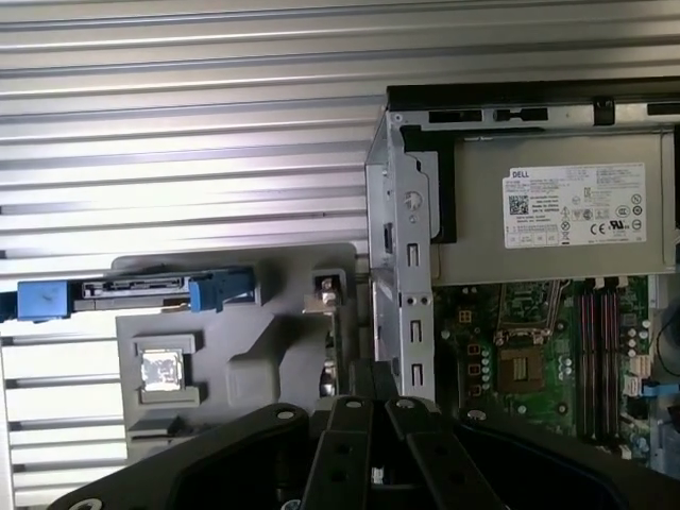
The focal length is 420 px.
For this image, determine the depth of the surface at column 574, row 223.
22.3 cm
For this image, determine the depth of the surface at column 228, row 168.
37.3 cm
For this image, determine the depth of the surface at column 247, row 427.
10.3 cm
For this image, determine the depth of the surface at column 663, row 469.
38.4 cm
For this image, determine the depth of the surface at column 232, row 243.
37.6 cm
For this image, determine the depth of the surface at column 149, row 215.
37.5 cm
